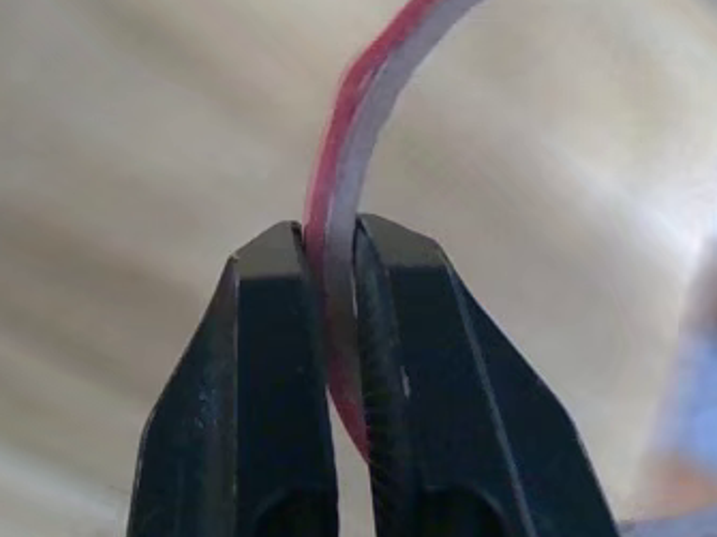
Checking the point at <424, 343> against the point at <339, 345>, the one with less depth is the point at <424, 343>.
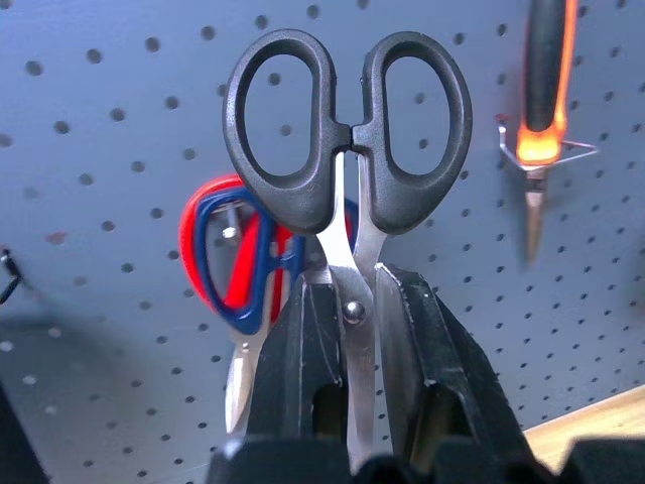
Checking the point at <372, 308> against the point at <620, 344>, the one with less depth is the point at <372, 308>.
